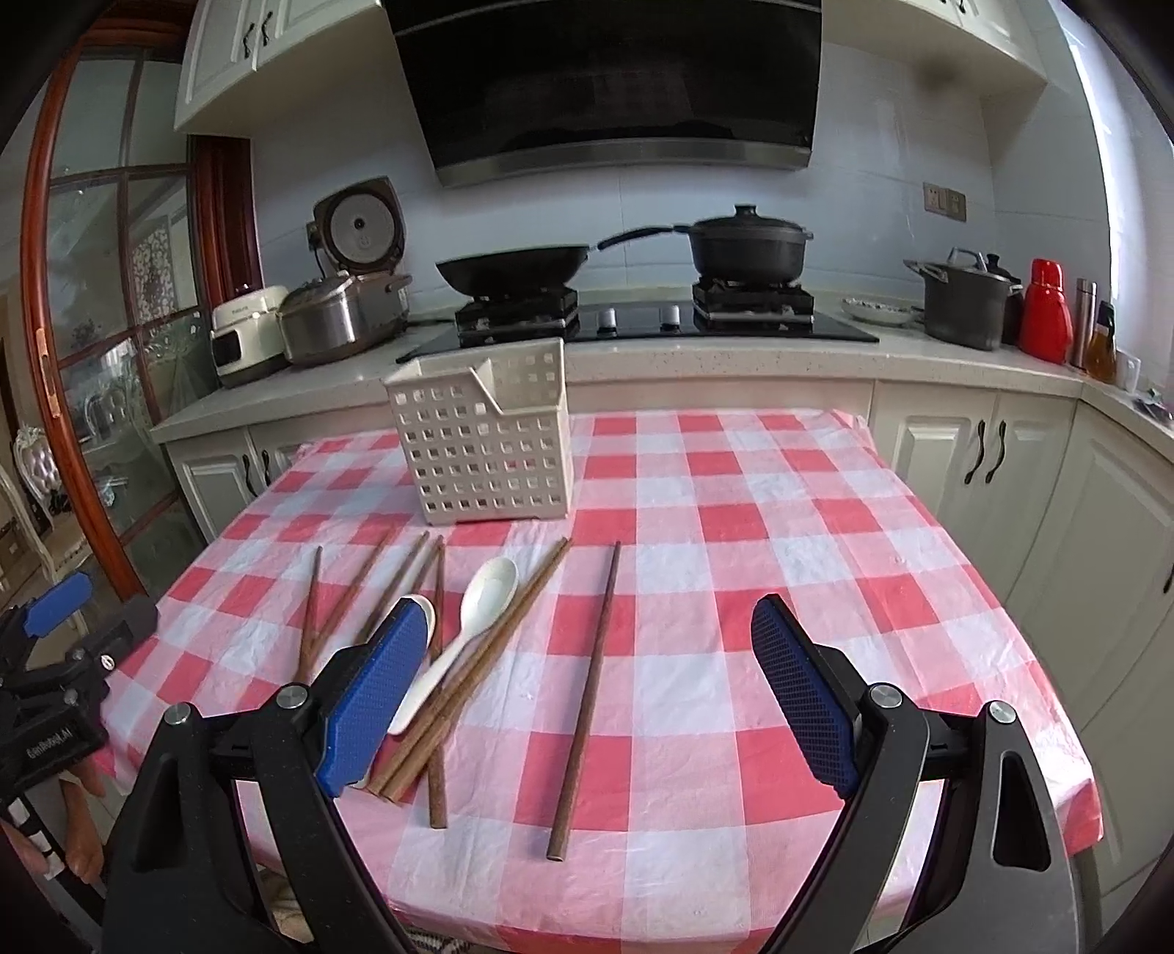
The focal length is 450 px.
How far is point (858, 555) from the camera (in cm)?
32.1
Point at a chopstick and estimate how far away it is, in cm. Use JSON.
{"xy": [560, 829], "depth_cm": 16.8}
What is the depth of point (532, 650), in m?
0.280
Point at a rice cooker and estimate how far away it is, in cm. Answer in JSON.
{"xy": [246, 332], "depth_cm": 82.7}
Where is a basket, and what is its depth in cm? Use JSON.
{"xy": [483, 425], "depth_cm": 36.9}
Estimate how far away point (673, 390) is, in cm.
61.4
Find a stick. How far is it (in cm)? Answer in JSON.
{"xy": [438, 803], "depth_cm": 18.1}
